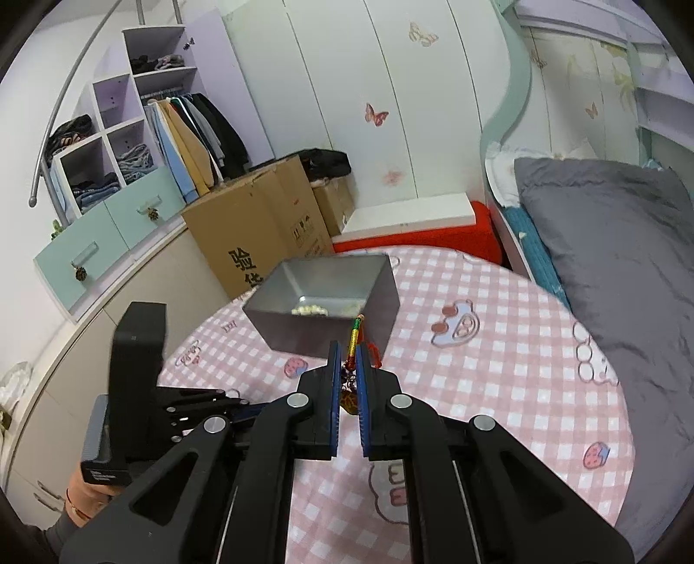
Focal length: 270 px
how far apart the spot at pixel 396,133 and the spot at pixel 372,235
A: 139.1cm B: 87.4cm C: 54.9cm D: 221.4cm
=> C
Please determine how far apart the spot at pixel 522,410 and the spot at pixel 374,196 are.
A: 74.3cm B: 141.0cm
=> B
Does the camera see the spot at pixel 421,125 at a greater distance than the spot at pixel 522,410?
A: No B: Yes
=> B
